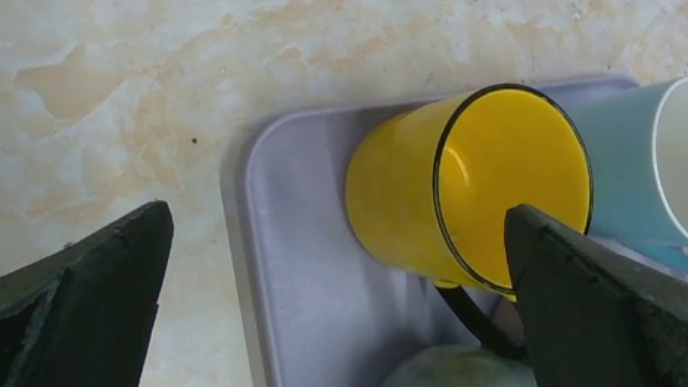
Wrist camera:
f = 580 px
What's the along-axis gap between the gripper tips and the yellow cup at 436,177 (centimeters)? 5.2 centimeters
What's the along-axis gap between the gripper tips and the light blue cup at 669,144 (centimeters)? 12.0 centimeters
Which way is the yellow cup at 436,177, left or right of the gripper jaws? right
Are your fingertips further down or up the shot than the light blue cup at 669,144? down
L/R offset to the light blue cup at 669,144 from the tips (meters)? right by 0.179 meters
